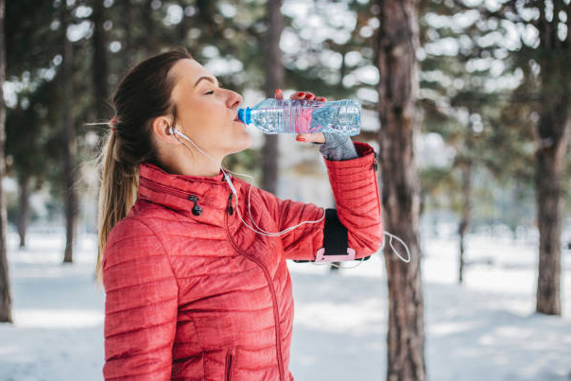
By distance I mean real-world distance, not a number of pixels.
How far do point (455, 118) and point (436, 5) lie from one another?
17.3 ft

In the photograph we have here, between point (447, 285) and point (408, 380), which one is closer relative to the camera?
point (408, 380)

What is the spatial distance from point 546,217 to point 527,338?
8.67 ft

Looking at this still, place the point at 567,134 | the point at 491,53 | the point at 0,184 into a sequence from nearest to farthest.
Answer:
1. the point at 0,184
2. the point at 567,134
3. the point at 491,53

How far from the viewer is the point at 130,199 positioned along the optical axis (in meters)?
1.68

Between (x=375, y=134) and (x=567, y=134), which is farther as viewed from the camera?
(x=375, y=134)

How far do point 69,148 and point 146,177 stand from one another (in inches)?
510

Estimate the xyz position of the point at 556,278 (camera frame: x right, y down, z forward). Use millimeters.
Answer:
(5018, 1628, 7779)

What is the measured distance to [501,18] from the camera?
7569 millimetres

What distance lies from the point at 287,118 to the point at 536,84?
23.4 ft

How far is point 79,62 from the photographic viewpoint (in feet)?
43.8

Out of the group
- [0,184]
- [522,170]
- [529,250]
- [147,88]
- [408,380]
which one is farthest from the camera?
[529,250]

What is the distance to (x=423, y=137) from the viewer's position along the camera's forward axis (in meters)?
13.9

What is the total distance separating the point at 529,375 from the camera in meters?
4.86

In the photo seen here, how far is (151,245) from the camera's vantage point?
1.21m

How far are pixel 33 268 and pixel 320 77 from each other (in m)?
10.5

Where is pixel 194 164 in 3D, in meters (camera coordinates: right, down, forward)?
(-0.33, -0.09, 1.51)

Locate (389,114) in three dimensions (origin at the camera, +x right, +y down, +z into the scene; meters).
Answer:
(0.85, -0.61, 3.41)

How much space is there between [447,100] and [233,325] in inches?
386

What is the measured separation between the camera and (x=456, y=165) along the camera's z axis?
1375 centimetres

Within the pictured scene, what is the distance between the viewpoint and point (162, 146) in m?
1.53

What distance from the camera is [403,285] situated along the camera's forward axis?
3.38m
